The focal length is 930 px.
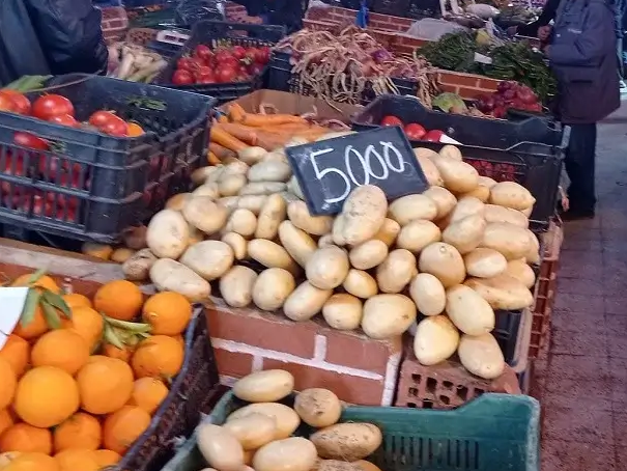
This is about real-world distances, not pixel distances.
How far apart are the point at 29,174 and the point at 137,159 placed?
261 millimetres

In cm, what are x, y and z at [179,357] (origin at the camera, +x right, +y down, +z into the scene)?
(-30, 27, 216)

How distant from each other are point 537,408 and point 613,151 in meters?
7.38

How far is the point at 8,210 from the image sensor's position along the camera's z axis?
8.03 ft

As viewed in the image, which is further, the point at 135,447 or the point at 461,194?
the point at 461,194

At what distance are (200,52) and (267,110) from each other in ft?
2.73

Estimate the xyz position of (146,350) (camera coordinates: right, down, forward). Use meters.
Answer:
(-0.36, 0.25, 2.13)

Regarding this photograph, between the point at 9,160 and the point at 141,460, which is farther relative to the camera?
the point at 9,160

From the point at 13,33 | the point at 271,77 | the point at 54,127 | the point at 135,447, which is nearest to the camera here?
the point at 135,447

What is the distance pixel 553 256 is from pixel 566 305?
1.69 m

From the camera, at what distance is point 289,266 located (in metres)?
2.40

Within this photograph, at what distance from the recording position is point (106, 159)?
2.32 metres

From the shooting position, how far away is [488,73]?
5911 millimetres

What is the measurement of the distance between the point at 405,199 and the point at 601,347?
229 cm

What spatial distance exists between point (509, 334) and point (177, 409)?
855 mm

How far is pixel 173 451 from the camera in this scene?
6.70ft

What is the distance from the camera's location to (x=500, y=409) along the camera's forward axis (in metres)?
2.06

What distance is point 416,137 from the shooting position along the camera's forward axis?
3437 mm

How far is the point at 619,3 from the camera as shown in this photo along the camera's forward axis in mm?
14936

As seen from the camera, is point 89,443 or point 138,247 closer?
point 89,443

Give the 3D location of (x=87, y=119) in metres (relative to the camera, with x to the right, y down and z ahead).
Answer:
(-0.67, -0.35, 2.86)

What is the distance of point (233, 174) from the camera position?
2.74 m

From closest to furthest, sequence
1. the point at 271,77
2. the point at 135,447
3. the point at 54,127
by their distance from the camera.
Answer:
the point at 135,447 < the point at 54,127 < the point at 271,77
